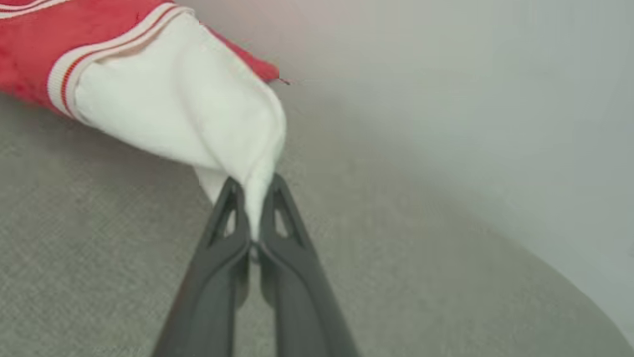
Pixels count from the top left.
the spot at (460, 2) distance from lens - 36.8 cm
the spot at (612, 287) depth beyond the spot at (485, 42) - 11.7 cm
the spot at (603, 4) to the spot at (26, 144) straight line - 42.3 cm
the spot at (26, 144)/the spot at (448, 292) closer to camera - The spot at (26, 144)
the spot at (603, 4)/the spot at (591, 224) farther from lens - The spot at (591, 224)
